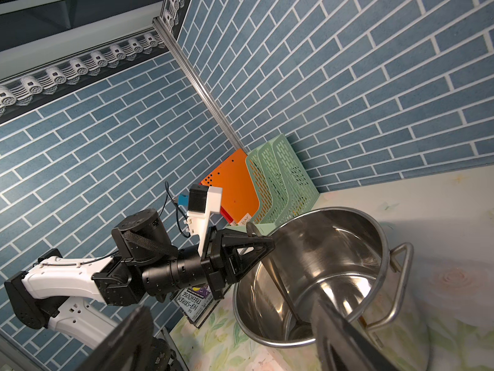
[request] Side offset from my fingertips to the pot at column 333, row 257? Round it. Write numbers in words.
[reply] right nine inches
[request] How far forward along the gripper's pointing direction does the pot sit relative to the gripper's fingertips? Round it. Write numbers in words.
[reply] twelve inches
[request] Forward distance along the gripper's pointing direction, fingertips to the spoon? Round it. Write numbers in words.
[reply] eight inches
